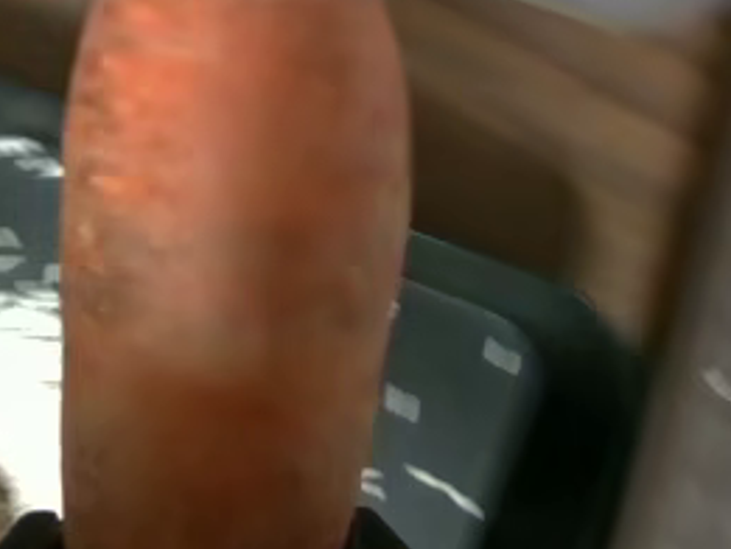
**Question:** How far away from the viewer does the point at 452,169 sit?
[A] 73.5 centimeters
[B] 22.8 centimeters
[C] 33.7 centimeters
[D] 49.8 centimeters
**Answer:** B

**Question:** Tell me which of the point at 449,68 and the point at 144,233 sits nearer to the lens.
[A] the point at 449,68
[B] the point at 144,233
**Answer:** B

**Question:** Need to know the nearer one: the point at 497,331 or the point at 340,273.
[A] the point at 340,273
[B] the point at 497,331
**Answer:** A

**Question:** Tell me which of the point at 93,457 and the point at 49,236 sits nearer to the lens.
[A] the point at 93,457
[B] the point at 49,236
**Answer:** A

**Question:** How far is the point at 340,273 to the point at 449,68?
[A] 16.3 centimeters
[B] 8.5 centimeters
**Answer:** A

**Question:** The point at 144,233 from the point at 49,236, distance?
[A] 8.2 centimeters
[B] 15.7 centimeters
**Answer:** B

